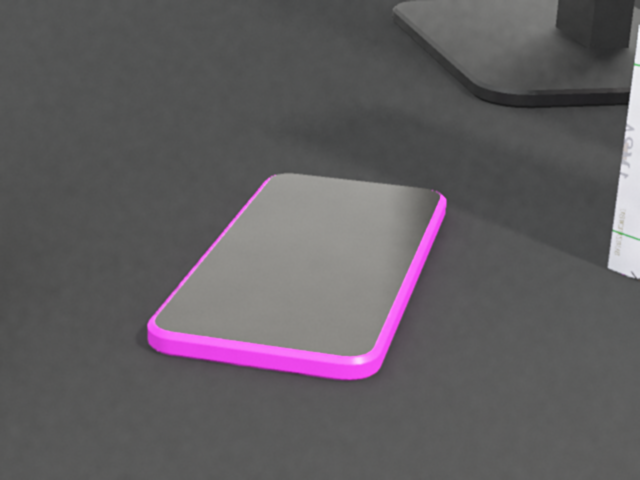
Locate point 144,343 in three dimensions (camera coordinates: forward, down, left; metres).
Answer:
(0.420, 0.034, 0.057)

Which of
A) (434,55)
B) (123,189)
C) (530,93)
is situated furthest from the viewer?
(434,55)

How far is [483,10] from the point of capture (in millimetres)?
848

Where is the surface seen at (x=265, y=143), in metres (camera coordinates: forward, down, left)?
(0.612, -0.046, 0.026)

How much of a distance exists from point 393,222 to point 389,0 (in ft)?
1.45

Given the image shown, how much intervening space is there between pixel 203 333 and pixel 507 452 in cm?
10.5

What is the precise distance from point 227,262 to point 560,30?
0.41 meters

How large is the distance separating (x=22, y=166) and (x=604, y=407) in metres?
0.30

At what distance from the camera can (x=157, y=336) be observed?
41.1cm

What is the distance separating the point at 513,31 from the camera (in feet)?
2.61

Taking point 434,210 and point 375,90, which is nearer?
point 434,210

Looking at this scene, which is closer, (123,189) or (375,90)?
(123,189)

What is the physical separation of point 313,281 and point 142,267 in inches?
2.71

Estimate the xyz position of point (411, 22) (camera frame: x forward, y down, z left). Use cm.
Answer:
(81.1, -13.7, -5.8)

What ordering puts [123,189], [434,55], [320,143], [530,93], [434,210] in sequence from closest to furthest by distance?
[434,210] < [123,189] < [320,143] < [530,93] < [434,55]

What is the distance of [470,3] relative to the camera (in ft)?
2.84

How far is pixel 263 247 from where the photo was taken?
0.48m

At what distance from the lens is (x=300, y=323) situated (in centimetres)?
41.9

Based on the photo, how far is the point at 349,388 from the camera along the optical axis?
397 millimetres

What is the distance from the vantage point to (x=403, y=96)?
0.69 meters

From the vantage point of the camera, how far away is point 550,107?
68.1 cm

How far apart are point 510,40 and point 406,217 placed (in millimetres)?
300
